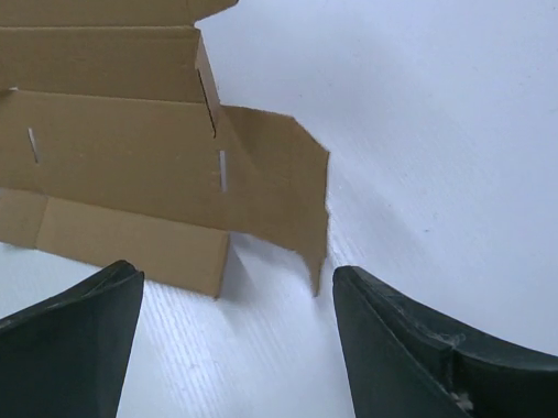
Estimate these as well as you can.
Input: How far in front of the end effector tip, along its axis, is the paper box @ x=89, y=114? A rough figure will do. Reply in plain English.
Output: In the pointing direction, the distance still to close between the jaws and the paper box is 17 cm.
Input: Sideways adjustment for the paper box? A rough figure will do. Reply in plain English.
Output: Laterally, the paper box lies away from the gripper tips by 10 cm to the left.
